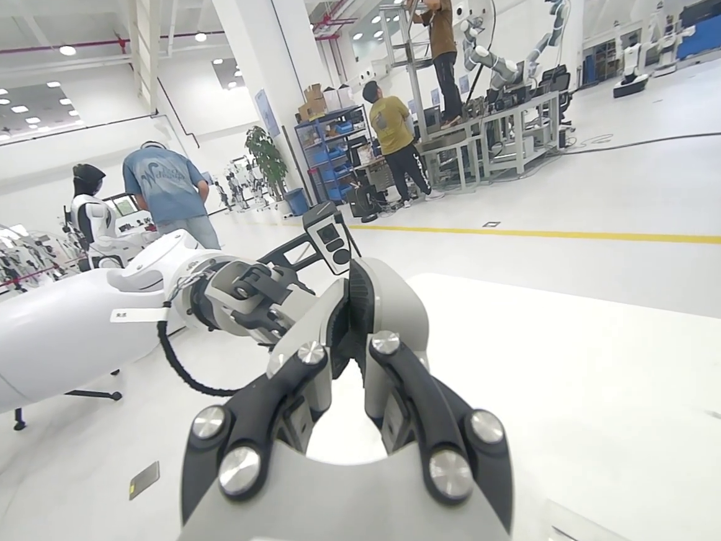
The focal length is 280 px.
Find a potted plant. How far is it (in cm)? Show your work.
Pixel: (259, 143)
Edges: (251, 129), (284, 189)
Span in the image = sqrt((284 - 251)**2 + (189 - 129)**2) = 68 px
True span ~ 122.1 cm
Depth = focal length * true span / span in the image = 280 * 122.1 / 68 = 502.8 cm
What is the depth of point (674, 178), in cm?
223.3
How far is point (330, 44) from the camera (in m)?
6.319
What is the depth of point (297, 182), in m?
5.162
